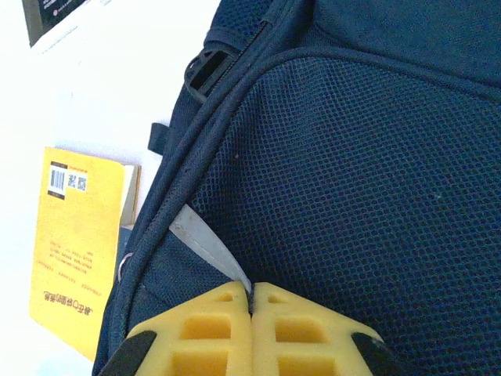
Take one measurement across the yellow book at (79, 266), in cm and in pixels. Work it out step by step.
Real size ≈ 20.9 cm
Opposite edges: (70, 346), (93, 156)
Apparent size = √((93 - 70)² + (346 - 156)²) = 191 px
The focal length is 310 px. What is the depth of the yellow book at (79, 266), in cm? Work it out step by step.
Distance = focal length × real size / apparent size = 310 × 20.9 / 191 = 33.9 cm
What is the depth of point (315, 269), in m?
0.10
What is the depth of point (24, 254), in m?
0.39
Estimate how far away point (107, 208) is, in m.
0.30
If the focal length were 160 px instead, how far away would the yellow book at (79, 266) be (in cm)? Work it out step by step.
Distance = focal length × real size / apparent size = 160 × 20.9 / 191 = 17.5 cm
